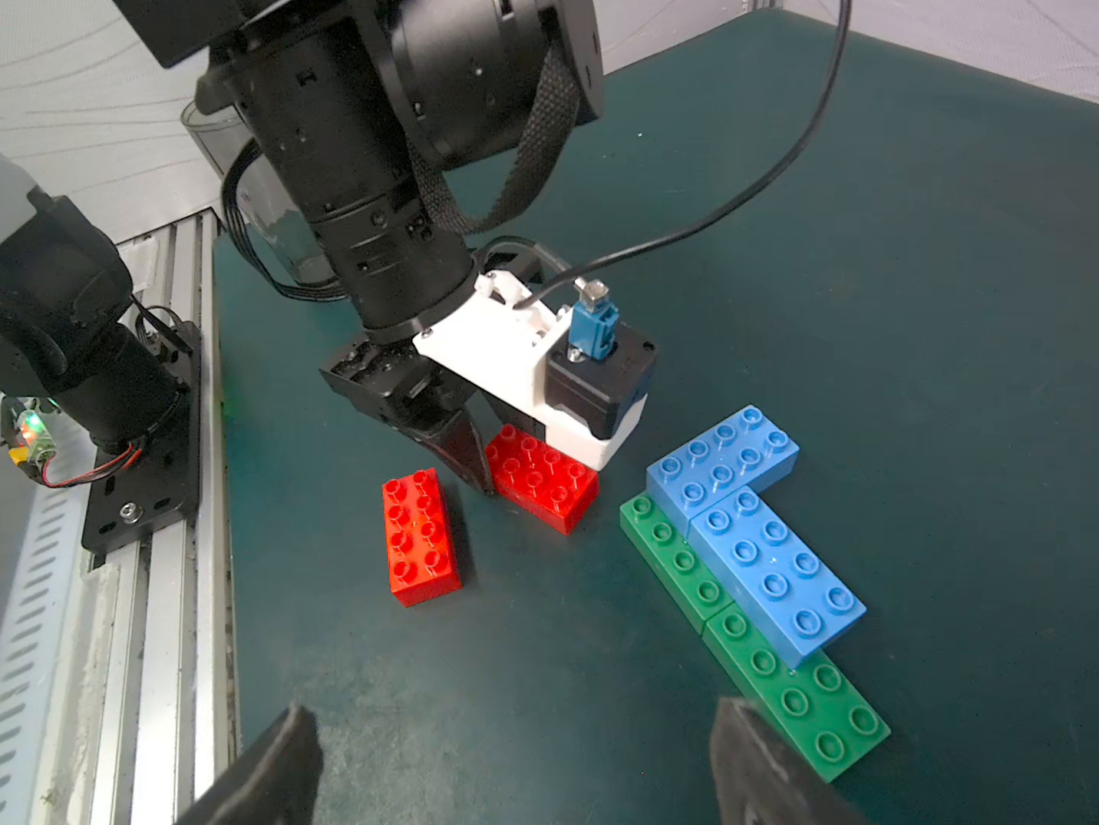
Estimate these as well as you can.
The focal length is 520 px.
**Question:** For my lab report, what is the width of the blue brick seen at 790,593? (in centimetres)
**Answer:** 3.5

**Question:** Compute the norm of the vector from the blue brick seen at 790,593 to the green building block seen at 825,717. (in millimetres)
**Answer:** 46

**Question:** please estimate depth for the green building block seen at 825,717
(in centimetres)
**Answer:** 20.5

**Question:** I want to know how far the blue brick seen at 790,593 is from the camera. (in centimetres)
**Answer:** 21.2

